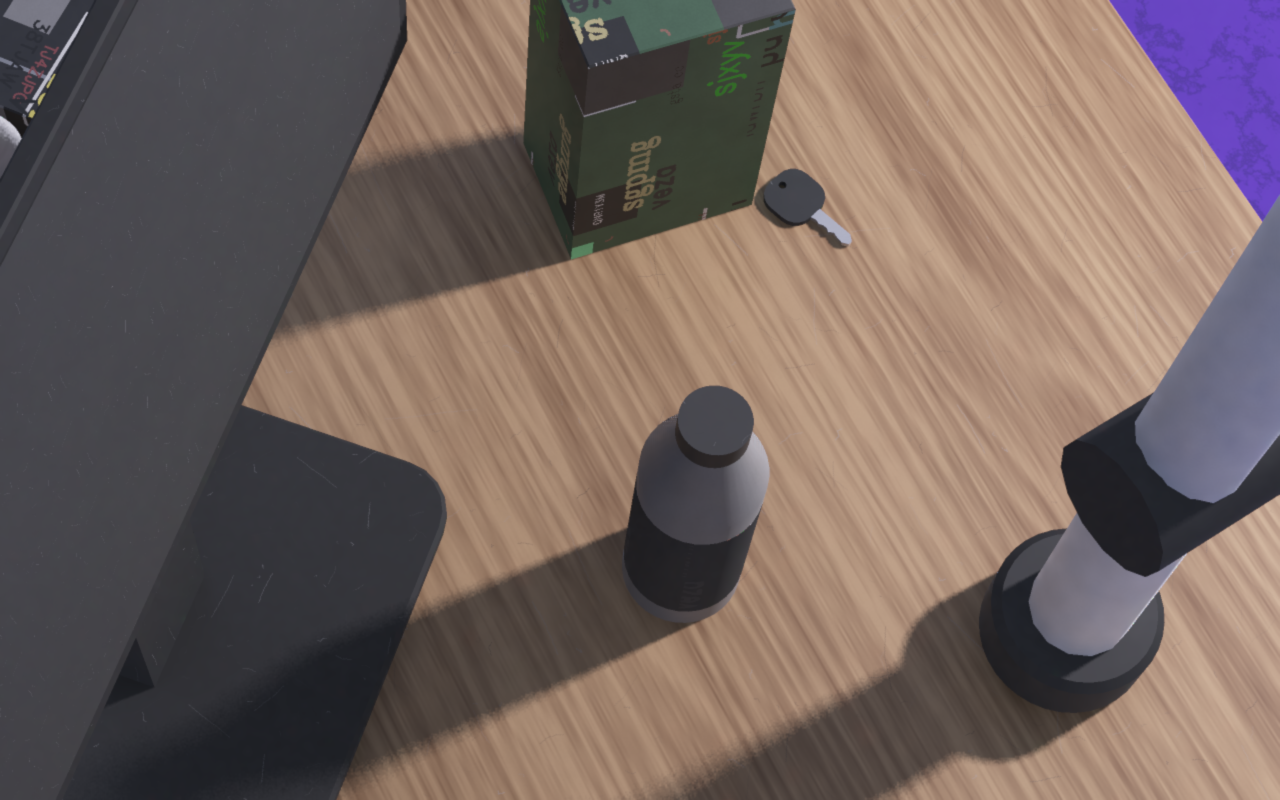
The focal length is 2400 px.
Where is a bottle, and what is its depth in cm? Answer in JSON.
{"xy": [695, 507], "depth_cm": 96.4}
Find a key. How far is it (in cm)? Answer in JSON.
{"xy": [801, 203], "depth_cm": 116.4}
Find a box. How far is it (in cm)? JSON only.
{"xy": [649, 110], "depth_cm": 104.4}
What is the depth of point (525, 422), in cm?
111.0
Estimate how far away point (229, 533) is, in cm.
106.7
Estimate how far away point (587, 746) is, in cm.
104.7
